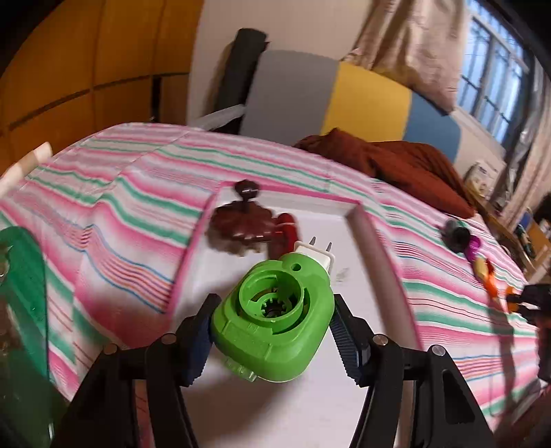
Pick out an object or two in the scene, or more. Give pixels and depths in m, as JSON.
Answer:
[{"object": "brown toy", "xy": [237, 231], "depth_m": 0.187}, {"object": "white tray", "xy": [344, 396], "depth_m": 0.120}]

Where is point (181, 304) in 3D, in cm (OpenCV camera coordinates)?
(-6.9, 4.7, 14.2)

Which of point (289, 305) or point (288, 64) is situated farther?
point (288, 64)

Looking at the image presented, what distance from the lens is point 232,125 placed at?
92.9 centimetres

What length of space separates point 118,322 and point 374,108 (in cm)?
109.2

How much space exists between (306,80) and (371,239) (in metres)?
0.901

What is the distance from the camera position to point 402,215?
342mm

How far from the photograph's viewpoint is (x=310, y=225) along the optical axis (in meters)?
0.260

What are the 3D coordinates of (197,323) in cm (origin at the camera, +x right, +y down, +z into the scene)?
(-3.4, 3.7, 8.6)

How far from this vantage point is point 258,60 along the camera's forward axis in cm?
74.3

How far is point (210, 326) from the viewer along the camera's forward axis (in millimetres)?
92

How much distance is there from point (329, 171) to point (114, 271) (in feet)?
1.302

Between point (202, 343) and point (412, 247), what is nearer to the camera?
point (202, 343)

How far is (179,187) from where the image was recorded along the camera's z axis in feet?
0.914

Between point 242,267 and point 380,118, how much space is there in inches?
38.47

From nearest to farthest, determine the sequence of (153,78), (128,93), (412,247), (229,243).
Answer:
(229,243) → (412,247) → (128,93) → (153,78)

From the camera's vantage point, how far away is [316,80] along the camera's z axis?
0.748 metres

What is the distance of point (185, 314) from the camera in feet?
0.488
